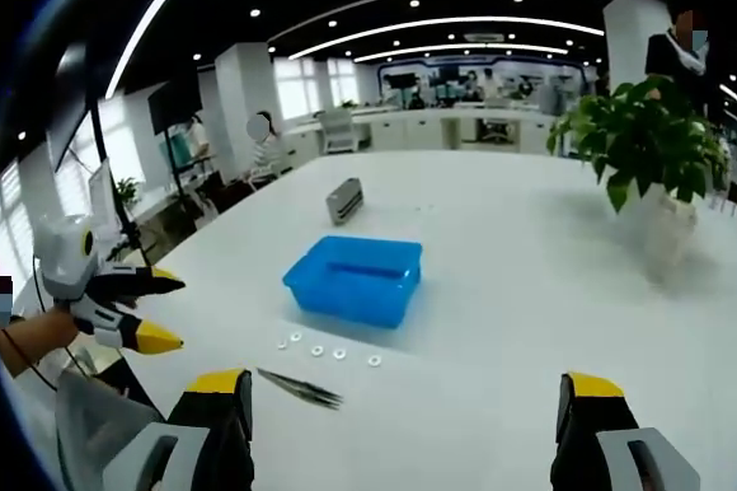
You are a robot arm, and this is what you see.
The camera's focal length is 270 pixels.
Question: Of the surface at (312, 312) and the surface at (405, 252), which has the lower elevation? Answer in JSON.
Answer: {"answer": "surface at (312, 312)"}

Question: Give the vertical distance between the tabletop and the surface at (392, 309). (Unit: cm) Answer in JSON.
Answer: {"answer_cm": 3.7}

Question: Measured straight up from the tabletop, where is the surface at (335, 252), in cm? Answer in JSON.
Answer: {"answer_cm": 2.9}

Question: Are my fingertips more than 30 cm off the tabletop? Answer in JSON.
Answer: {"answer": false}

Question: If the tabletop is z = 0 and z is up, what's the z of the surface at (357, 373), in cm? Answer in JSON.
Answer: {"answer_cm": 0.0}

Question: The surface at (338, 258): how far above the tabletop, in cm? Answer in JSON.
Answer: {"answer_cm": 1.8}

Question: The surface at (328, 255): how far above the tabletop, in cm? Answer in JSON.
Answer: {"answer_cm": 2.5}

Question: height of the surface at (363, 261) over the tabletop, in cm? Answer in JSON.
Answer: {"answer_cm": 1.6}

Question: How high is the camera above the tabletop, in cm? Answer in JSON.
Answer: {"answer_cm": 25.5}

